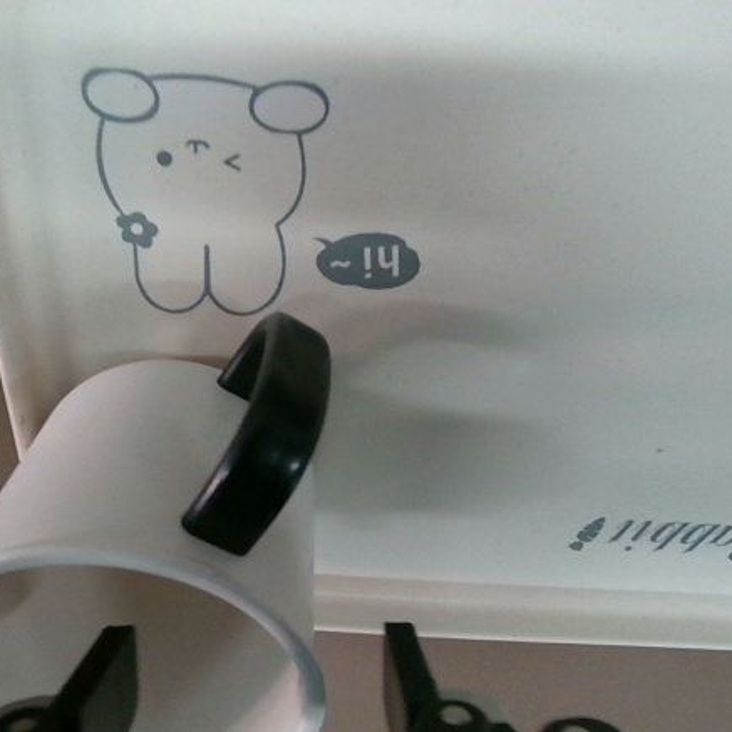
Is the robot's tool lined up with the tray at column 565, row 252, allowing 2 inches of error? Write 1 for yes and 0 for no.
0
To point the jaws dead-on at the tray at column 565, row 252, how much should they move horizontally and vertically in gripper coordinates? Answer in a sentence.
Aligning the claw with the tray at column 565, row 252 in gripper coordinates takes 0.082 meters to the right and 0.104 meters up.
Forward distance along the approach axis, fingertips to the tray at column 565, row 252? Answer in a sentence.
Along the tool axis, the tray at column 565, row 252 sits beyond the tool tip by 0.020 meters.
